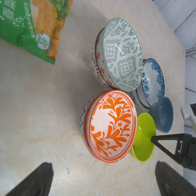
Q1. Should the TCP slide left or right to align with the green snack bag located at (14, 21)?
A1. left

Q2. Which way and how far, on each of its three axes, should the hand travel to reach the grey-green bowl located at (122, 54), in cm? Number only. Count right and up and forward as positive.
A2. +5.1, +6.1, +20.5

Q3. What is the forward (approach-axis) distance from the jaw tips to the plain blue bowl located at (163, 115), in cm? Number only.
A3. 28.6

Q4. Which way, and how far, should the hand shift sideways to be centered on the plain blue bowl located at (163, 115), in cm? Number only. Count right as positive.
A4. +23.6

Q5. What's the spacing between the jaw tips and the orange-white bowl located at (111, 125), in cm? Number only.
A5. 13.8

